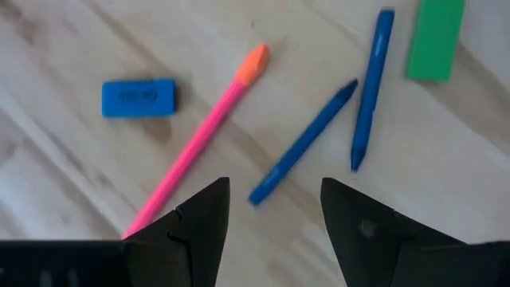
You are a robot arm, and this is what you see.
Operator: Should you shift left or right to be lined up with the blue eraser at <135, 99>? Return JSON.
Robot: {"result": "left"}
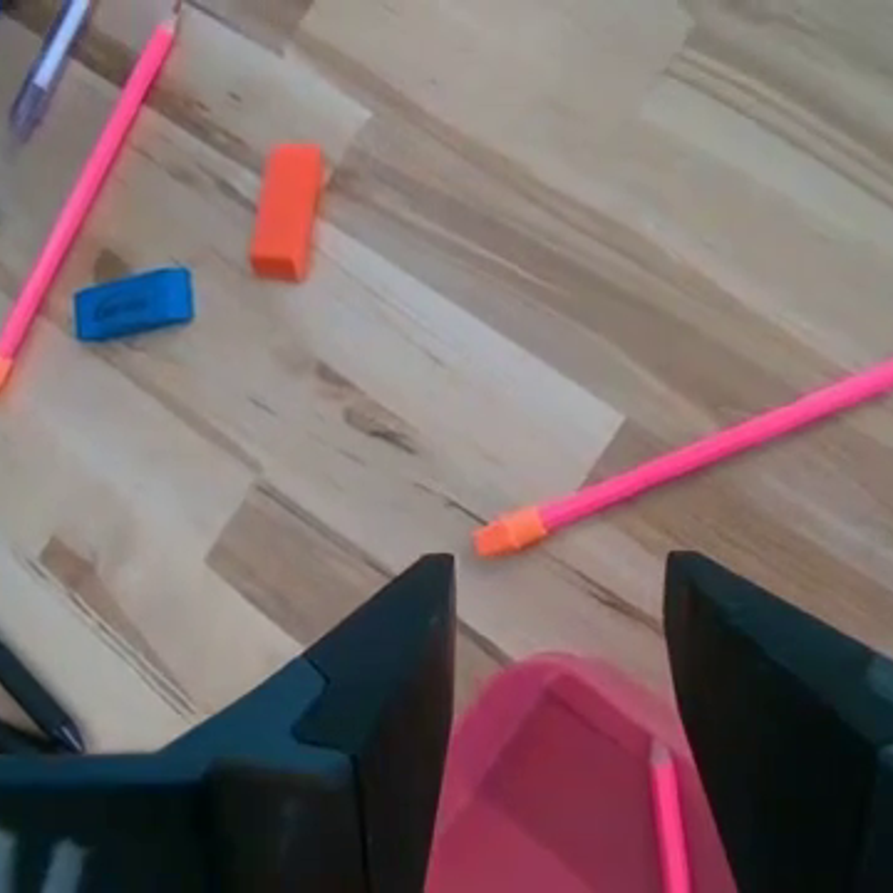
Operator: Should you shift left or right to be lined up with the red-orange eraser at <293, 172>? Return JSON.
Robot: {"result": "left"}
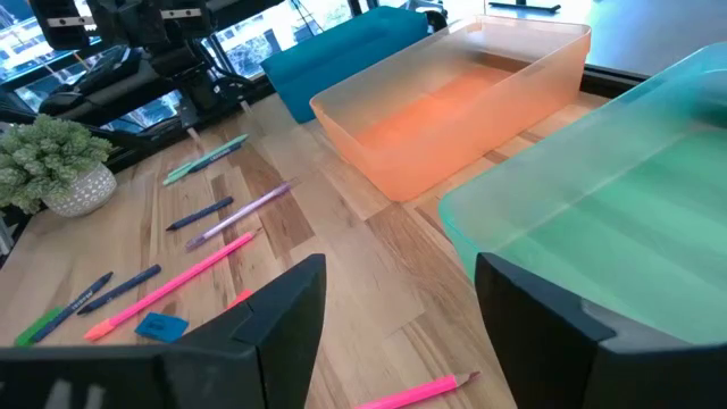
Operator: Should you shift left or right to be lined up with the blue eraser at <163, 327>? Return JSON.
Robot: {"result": "left"}
